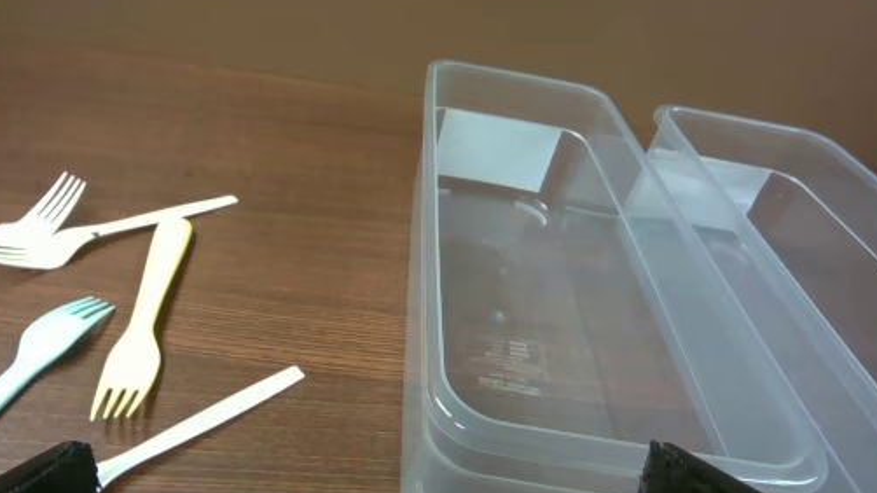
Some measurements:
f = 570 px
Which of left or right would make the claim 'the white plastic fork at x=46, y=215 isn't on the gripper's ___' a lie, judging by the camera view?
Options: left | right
left
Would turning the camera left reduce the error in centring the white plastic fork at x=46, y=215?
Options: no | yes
yes
